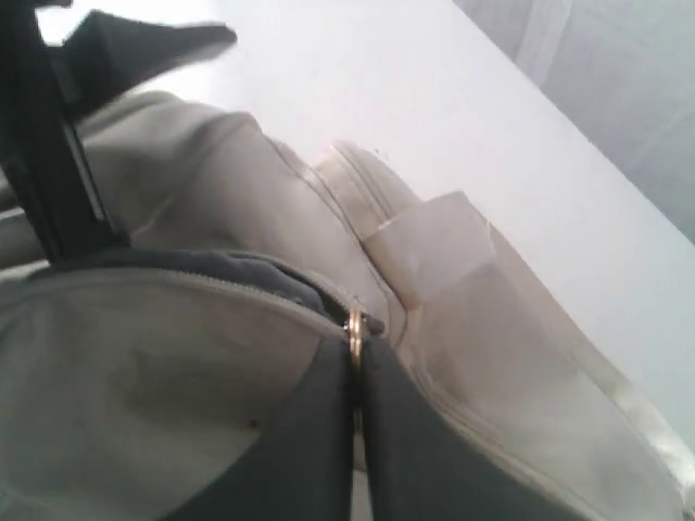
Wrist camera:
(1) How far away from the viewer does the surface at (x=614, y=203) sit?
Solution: 53.8 cm
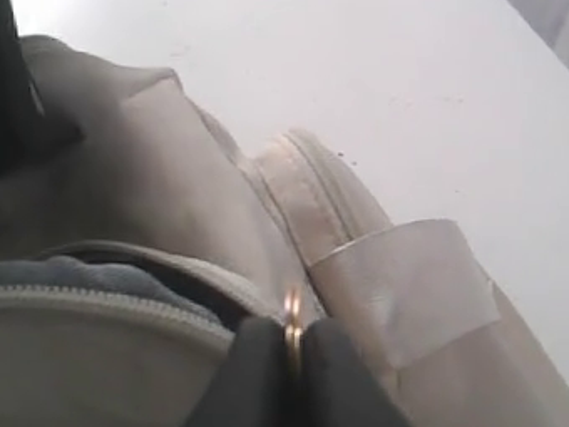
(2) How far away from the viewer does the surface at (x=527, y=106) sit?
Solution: 63.2 cm
